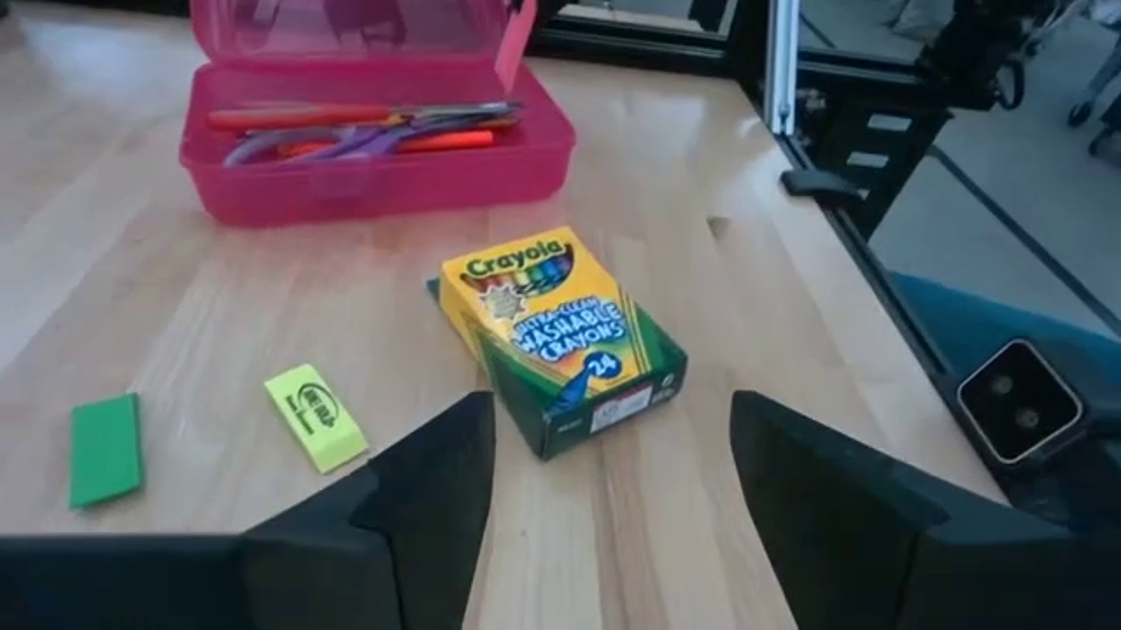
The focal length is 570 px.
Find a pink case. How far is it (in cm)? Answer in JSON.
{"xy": [317, 51], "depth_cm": 39.4}
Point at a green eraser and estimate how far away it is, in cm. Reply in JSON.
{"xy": [107, 475], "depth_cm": 19.4}
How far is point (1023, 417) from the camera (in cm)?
23.6
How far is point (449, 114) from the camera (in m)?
0.39
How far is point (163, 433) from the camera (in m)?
0.21
